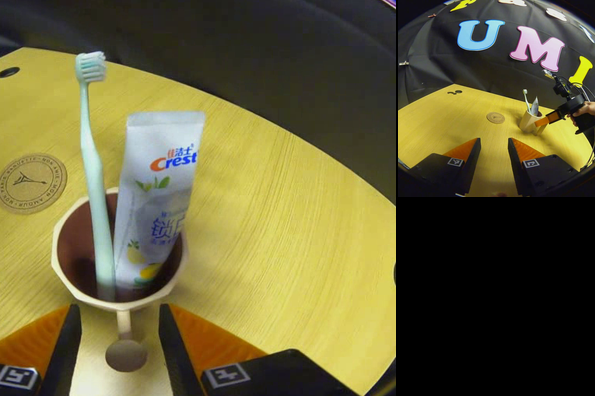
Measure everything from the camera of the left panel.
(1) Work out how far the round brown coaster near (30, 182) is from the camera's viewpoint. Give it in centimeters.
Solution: Roughly 23.2 cm from the viewpoint.
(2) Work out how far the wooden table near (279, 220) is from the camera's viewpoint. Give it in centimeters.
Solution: Roughly 27.6 cm from the viewpoint.
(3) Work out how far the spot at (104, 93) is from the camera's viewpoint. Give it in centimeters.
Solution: Roughly 35.4 cm from the viewpoint.
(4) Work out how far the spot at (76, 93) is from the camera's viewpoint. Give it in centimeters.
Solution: Roughly 34.4 cm from the viewpoint.
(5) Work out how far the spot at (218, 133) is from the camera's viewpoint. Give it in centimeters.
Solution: Roughly 33.8 cm from the viewpoint.
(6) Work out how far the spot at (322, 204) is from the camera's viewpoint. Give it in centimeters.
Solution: Roughly 30.6 cm from the viewpoint.
